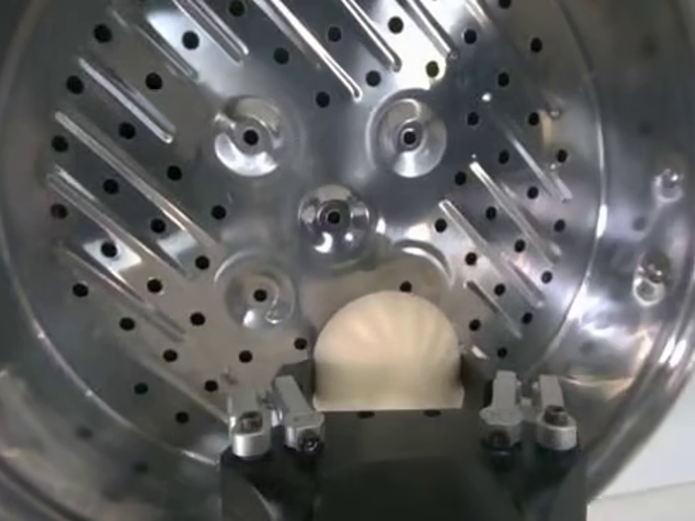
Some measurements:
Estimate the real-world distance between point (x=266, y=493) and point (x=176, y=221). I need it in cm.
About 12.3 cm.

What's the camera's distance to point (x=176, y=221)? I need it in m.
About 0.207 m.

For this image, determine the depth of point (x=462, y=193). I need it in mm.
About 215 mm.

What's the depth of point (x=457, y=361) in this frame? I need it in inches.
About 9.0 in.

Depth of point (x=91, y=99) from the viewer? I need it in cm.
About 19.1 cm.

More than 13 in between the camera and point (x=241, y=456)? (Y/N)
N.

